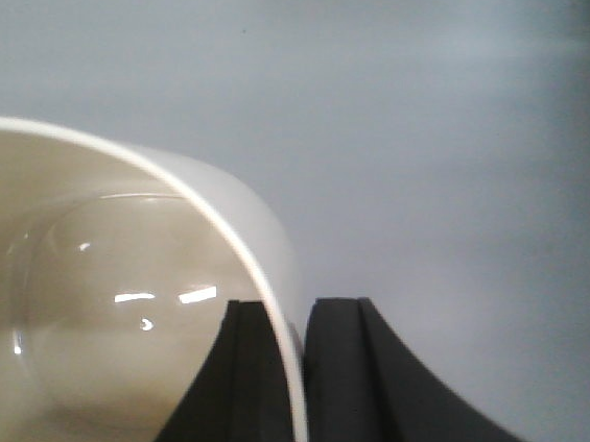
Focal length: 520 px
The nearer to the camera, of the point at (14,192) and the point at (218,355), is the point at (218,355).
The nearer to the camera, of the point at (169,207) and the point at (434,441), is the point at (434,441).
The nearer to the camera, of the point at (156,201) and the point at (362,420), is the point at (362,420).
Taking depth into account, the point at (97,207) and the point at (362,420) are one hundred seventeen millimetres apart.
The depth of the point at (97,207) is one hundred sixty-four millimetres.
